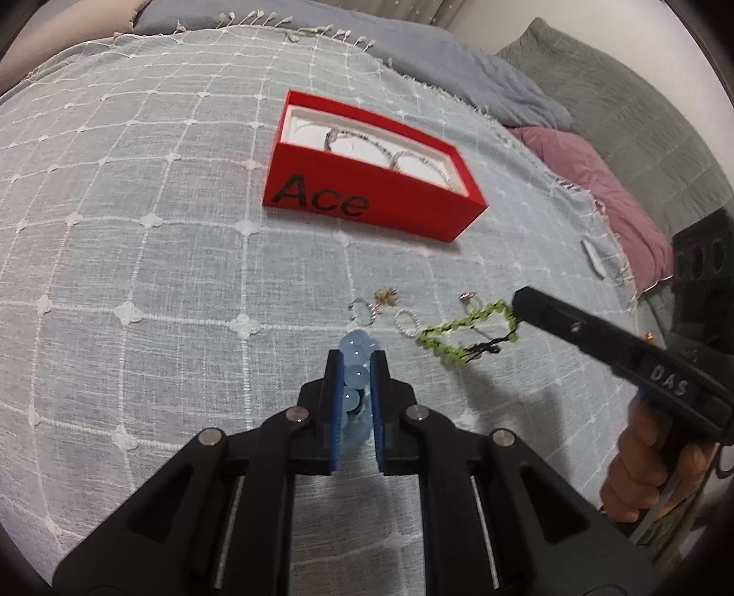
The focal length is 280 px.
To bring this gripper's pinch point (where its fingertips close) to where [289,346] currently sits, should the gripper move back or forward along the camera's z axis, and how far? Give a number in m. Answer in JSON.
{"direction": "forward", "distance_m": 0.026}

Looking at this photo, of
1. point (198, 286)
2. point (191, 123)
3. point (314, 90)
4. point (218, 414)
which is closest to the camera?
point (218, 414)

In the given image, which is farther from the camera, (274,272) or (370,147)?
(370,147)

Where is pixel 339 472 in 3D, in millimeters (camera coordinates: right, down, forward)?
(-8, 99, 129)

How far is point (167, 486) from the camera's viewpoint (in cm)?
4.4

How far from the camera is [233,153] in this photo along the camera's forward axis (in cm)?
21.0

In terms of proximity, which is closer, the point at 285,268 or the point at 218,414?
the point at 218,414

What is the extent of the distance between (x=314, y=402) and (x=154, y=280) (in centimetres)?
12.7

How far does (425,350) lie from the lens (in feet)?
0.620

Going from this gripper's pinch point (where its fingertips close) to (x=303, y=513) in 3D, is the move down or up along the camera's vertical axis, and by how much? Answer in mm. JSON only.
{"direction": "down", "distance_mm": 81}

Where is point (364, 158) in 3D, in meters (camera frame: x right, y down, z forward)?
(0.008, -0.105, 0.211)

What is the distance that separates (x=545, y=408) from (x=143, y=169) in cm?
41.2

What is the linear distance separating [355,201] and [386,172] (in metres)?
0.035

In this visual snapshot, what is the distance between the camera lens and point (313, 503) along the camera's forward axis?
0.115 m

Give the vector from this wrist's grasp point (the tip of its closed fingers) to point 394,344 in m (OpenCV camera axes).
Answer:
(0.026, 0.002, 0.053)

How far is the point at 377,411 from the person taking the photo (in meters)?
0.081

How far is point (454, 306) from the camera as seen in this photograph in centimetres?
21.9

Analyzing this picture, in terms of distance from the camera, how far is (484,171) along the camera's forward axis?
0.394 meters

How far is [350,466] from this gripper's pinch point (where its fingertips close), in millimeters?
62

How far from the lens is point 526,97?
729 millimetres

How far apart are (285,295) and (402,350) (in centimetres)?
8.3

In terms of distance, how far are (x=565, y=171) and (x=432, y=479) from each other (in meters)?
0.897

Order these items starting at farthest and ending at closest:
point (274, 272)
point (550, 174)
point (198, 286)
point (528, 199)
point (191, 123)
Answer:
point (550, 174) → point (528, 199) → point (191, 123) → point (274, 272) → point (198, 286)

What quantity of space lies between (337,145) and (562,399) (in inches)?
12.81

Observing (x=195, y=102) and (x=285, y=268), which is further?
(x=195, y=102)

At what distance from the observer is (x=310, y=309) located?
0.568 feet

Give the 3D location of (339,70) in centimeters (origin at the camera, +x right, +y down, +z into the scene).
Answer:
(-2.9, -41.8, 42.3)
